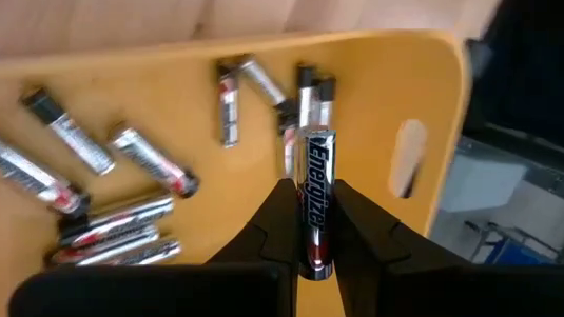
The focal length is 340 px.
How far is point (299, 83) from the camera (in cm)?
18.8
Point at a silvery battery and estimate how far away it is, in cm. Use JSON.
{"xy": [112, 221], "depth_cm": 15.6}
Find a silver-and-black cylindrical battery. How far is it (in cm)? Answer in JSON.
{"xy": [39, 102], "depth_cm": 12.8}
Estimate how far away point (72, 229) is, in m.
0.150
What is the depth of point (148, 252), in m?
0.170
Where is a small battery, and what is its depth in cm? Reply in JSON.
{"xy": [170, 175], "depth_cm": 16.7}
